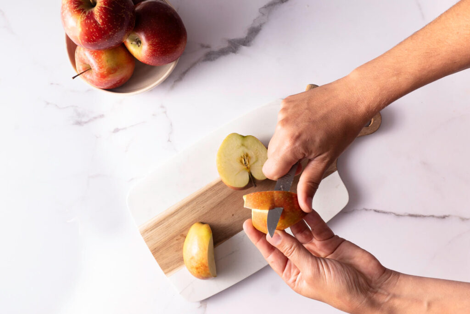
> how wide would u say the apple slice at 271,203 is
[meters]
~0.054 m
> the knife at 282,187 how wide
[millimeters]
~18 mm
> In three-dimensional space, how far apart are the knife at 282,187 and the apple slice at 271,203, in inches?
~1.1 in
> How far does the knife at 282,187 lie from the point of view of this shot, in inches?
~25.4 in
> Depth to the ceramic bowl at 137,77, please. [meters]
~0.734 m
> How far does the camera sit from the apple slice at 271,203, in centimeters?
~63.3 cm
